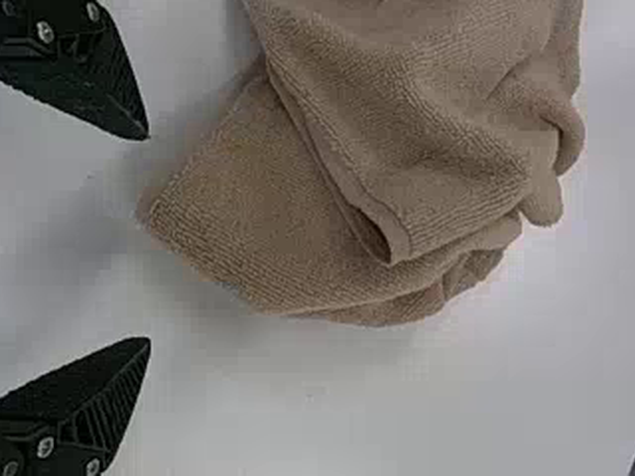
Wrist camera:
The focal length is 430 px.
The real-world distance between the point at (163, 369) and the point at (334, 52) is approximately 0.181 metres.
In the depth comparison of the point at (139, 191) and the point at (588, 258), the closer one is the point at (139, 191).
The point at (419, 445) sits 0.287 metres from the camera.
